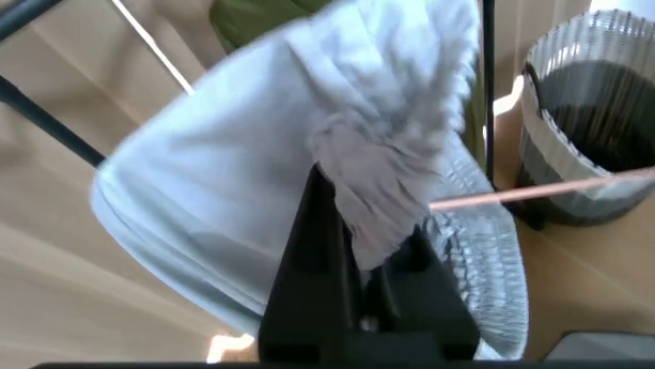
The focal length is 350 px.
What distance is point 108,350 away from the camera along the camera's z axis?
0.936 meters

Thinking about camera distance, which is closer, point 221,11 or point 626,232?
point 221,11

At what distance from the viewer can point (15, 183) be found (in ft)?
1.916

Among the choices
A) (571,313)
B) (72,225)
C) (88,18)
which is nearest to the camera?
(88,18)

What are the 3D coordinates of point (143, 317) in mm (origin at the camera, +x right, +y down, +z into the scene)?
(-523, 377, 973)

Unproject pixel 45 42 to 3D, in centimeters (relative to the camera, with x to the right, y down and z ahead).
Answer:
(-43.3, -21.9, 51.8)

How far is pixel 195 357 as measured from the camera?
3.969ft

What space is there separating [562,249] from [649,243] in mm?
192

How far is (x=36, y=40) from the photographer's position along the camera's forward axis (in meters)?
0.508

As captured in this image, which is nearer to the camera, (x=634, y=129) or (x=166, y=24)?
(x=166, y=24)

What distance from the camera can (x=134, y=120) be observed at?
26.06 inches

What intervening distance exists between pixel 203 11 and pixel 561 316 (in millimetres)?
1100

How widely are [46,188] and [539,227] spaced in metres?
1.210

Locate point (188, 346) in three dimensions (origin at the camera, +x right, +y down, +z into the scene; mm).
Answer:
(-474, 550, 1172)

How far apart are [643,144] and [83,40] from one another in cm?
130.8

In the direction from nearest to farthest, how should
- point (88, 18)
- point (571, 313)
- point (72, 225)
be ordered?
1. point (88, 18)
2. point (72, 225)
3. point (571, 313)

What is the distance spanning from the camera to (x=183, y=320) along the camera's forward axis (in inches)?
42.80

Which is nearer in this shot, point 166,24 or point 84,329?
point 166,24

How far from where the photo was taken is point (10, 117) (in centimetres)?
53.7

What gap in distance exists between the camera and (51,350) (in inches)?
32.12

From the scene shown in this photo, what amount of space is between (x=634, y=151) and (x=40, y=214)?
144.0cm

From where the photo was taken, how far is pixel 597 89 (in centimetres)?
104.3

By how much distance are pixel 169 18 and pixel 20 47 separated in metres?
0.214
